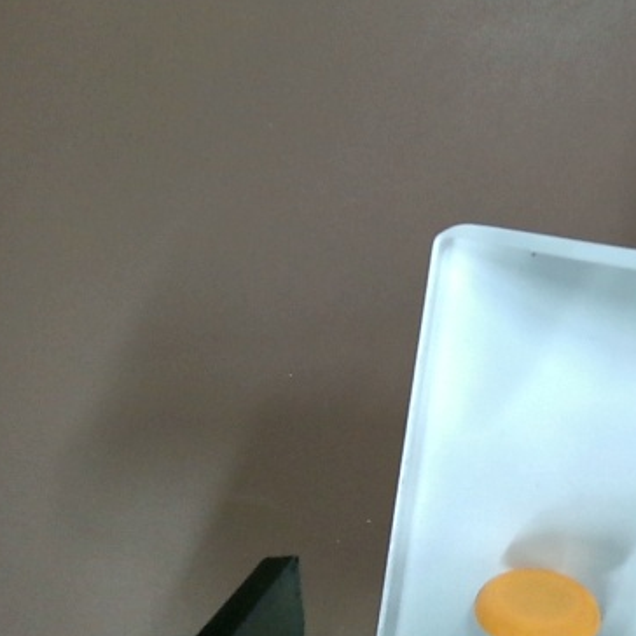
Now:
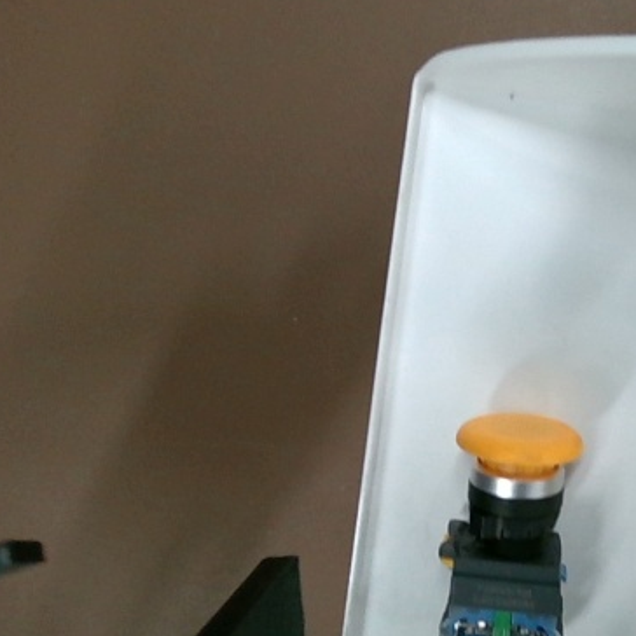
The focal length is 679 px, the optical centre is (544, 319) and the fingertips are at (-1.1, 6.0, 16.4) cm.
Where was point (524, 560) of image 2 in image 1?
out of view
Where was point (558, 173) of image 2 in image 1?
[578, 332]
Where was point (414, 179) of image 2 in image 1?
[433, 336]
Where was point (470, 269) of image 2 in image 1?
[488, 427]
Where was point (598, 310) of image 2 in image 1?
[615, 468]
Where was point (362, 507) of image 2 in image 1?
out of view
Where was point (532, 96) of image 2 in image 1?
[554, 254]
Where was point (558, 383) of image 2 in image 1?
[573, 537]
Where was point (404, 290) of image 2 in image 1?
[420, 448]
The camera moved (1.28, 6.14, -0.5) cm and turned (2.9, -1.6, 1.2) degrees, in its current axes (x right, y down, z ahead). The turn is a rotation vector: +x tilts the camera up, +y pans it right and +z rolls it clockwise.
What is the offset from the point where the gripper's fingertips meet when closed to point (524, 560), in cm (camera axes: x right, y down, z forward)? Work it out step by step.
Match in image 1: out of view, so can't triangulate
Estimated depth ≈ 19.9 cm
Right of the camera = (x − centre x) × depth ÷ focal length = (524 − 544) × 19.9 ÷ 679 = -0.6 cm
Down from the camera = (y − centre y) × depth ÷ focal length = (560 − 319) × 19.9 ÷ 679 = 7.1 cm
From the fingertips = (right, down, depth) − fingertips = (-0.6, 7.1, 19.9) − (-1.1, 6.0, 16.4) = (0.5, 1.1, 3.5) cm
Between the fingers? no
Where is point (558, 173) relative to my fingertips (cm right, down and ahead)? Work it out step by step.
Match in image 1: (578, 332)
Lens distortion: small
Corrected for the turn = (578, 332) rotated by (-2.9, 1.6, -1.2) degrees = (598, 366)
Disparity in y = 366 − 173 = 193 px
Pixels from centre = 366 − 319 = 47 px
Depth = (focal length × move down − pixels from centre × move ahead) ÷ disparity = (679 × 6.14 − 47 × (-0.5)) ÷ 193 = (4169.06 − (-23.5)) ÷ 193 = 4192.56 ÷ 193 = 21.7 cm
Right of the camera = (x − centre x) × depth ÷ focal length = (558 − 544) × 21.7 ÷ 679 = 0.4 cm
Down from the camera = (y − centre y) × depth ÷ focal length = (173 − 319) × 21.7 ÷ 679 = -4.7 cm
From the fingertips = (right, down, depth) − fingertips = (0.4, -4.7, 21.7) − (-1.1, 6.0, 16.4) = (1.5, -10.7, 5.3) cm
Between the fingers? no
